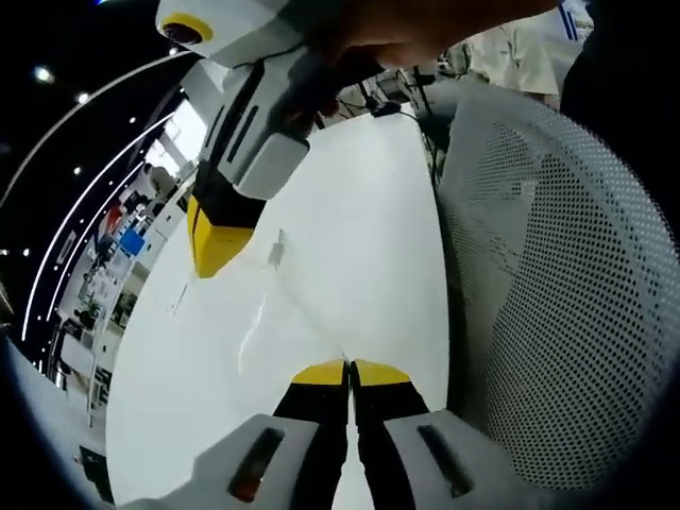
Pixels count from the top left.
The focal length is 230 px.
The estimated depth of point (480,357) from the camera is 15.4 centimetres.
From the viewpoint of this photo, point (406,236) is 28.1 centimetres away.
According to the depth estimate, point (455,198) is 24.2 centimetres from the camera.
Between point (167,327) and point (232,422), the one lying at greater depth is point (167,327).
